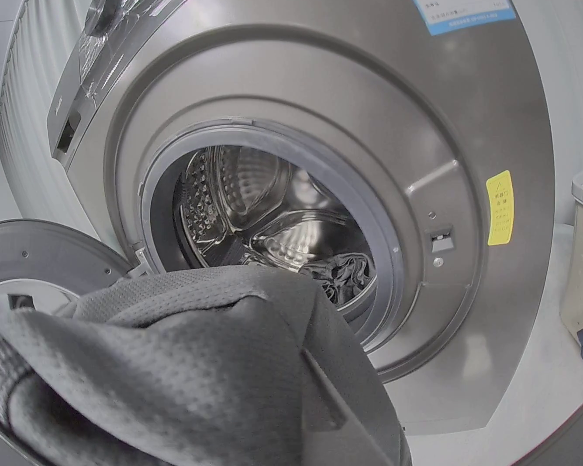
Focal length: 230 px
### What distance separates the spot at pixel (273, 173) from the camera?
482mm

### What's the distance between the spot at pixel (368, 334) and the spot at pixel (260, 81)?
255mm

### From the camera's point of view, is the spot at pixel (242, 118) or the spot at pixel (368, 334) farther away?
The spot at pixel (368, 334)

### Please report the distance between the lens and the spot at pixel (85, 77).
161mm

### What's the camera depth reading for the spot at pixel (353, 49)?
113mm

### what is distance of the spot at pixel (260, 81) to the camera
144mm

